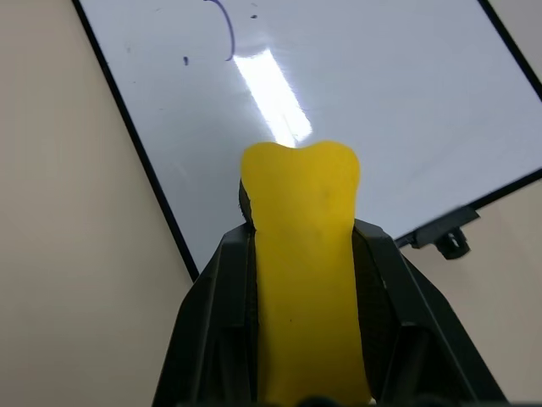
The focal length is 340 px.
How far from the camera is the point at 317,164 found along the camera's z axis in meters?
0.090

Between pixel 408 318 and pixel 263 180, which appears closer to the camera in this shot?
pixel 408 318

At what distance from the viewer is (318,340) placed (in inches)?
2.95

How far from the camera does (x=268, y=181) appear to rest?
88mm

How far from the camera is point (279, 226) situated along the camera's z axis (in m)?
0.083

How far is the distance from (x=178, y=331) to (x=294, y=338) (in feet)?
0.088

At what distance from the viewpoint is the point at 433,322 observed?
0.199ft

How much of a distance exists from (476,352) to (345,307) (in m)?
0.027

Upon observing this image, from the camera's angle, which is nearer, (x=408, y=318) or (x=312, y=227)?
(x=408, y=318)

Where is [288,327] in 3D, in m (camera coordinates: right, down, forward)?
(0.005, 0.028, 0.075)

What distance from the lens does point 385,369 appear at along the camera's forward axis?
0.065 m

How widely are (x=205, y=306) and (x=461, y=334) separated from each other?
0.157 ft

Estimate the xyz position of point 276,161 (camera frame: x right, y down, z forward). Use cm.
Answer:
(0.3, -1.1, 9.1)

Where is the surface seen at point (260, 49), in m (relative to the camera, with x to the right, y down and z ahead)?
(-0.003, -0.083, 0.179)

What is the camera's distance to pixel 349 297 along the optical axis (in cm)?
7.8

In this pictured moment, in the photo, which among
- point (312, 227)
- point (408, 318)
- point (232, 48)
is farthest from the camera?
point (232, 48)

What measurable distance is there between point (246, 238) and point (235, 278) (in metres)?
0.016

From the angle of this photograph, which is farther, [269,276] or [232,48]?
[232,48]

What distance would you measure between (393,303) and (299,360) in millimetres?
26

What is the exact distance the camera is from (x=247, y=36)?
0.181m

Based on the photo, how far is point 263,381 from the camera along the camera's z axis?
7.4cm

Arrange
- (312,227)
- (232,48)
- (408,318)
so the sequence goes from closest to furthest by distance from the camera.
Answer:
(408,318), (312,227), (232,48)
